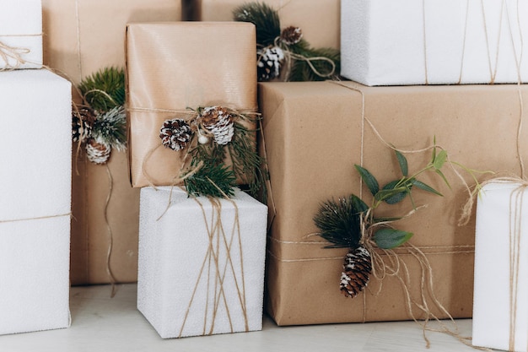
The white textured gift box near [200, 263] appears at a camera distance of 133.0 centimetres.
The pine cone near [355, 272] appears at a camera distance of 133.8 centimetres.
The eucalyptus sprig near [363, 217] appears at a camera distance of 135.3 centimetres.
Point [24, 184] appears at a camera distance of 131.6 centimetres.
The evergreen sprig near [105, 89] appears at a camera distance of 144.7 centimetres.
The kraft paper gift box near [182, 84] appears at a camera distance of 139.1 centimetres.
